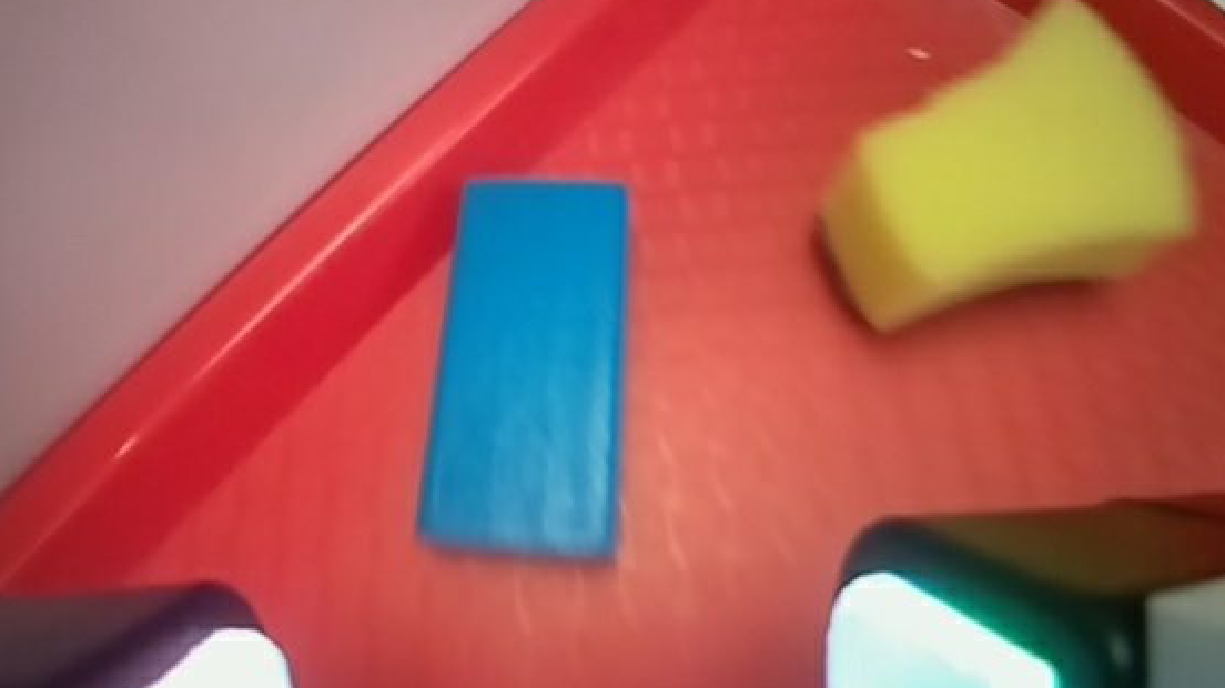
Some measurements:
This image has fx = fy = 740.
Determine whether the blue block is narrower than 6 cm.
Yes
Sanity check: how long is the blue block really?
~6.6 cm
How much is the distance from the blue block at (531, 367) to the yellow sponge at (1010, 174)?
~8.3 cm
